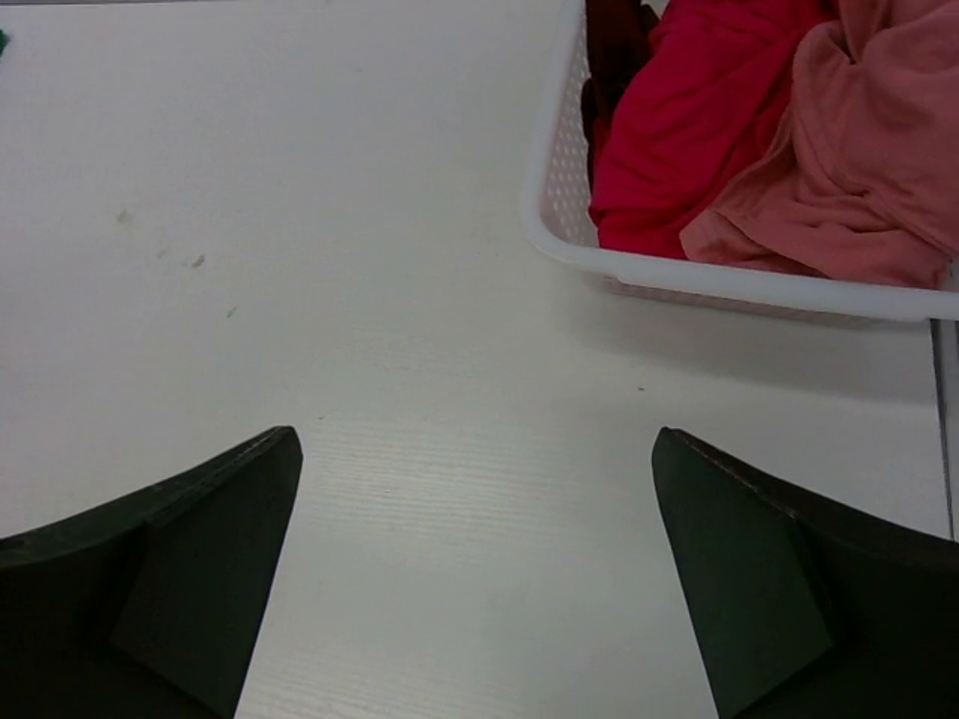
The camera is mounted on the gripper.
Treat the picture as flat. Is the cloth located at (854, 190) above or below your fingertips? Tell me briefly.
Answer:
The cloth located at (854, 190) appears above the fingertips in the picture.
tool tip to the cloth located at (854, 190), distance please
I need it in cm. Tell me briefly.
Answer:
27.2 centimeters from the fingertips.
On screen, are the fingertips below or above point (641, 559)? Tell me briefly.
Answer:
In the image, the fingertips are above point (641, 559).
